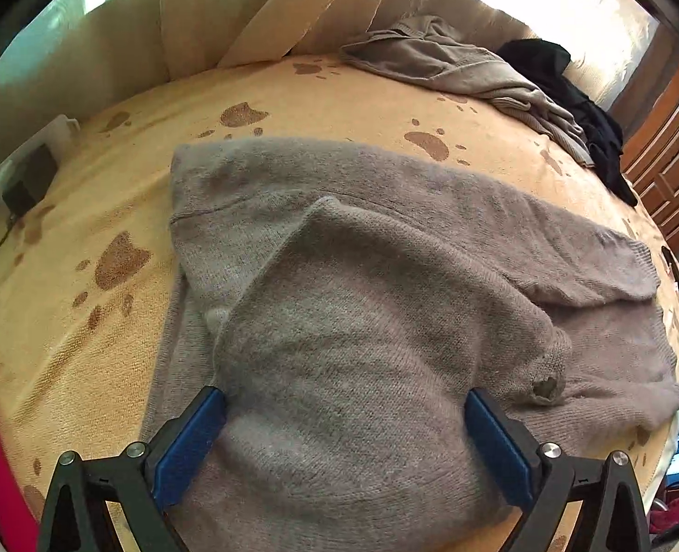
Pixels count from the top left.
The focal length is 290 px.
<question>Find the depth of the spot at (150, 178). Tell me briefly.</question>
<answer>Roughly 0.165 m from the viewpoint.</answer>
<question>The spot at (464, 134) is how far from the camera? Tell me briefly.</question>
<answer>Close to 0.242 m.</answer>
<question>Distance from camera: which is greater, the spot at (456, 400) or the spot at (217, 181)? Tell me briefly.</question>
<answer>The spot at (217, 181), I'd say.</answer>
